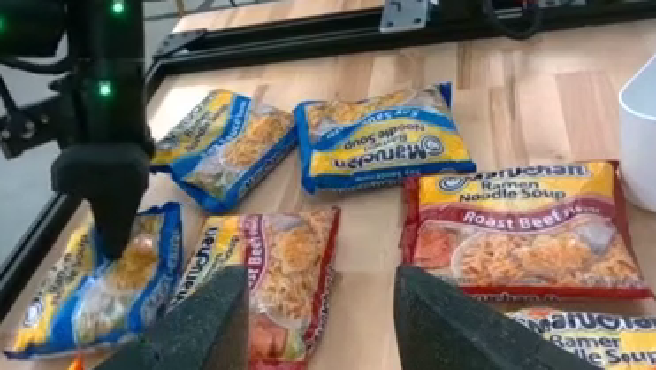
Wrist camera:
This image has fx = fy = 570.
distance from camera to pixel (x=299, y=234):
41.5 cm
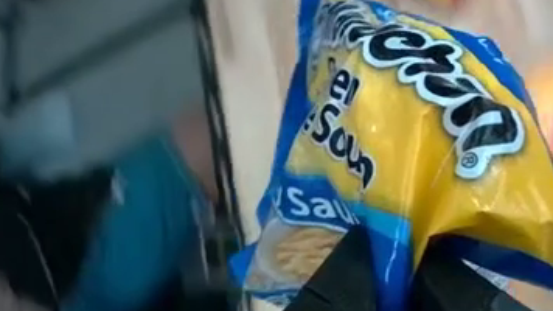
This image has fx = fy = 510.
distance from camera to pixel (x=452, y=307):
6.6 cm
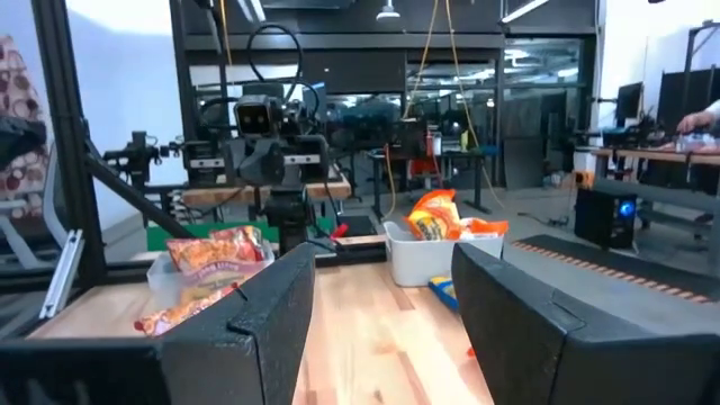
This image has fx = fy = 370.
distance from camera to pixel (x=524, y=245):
319.3 cm
